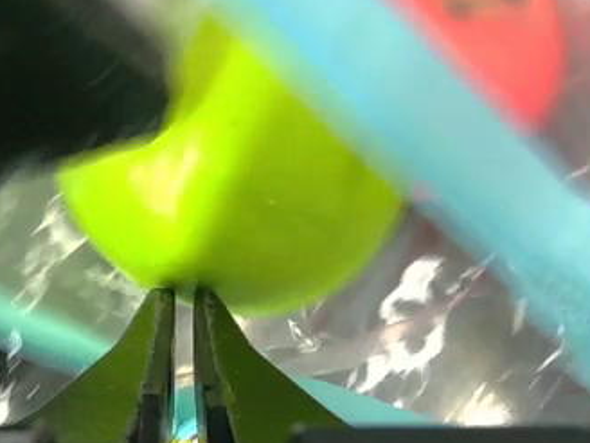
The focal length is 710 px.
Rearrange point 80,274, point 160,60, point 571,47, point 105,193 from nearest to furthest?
point 160,60, point 105,193, point 571,47, point 80,274

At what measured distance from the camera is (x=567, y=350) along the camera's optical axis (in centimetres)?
25.2

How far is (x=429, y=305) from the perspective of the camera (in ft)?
0.88

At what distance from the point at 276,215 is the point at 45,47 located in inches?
2.39

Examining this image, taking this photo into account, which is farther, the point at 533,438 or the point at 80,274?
the point at 80,274

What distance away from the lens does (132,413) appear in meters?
0.08

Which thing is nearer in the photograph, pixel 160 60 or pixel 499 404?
pixel 160 60

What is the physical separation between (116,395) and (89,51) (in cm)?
4.5

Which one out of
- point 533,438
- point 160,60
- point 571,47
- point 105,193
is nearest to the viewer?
point 533,438

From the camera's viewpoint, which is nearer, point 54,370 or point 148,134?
point 148,134

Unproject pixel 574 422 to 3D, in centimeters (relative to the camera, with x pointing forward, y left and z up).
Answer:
(25.5, -9.4, -6.8)

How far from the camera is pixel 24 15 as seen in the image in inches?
3.08

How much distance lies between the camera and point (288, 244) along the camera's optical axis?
0.14m

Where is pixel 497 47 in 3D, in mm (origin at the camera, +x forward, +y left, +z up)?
(240, -65, 56)

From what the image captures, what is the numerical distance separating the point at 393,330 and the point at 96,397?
196 mm

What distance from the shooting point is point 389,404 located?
275 mm

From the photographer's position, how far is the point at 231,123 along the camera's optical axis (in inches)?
4.83

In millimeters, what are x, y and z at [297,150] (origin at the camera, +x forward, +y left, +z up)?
(131, 0, 13)

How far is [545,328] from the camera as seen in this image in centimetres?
25.6

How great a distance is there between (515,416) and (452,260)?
2.31 inches

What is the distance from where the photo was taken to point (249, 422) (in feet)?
0.27

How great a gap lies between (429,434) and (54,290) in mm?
310

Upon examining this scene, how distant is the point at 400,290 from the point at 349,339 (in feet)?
0.09
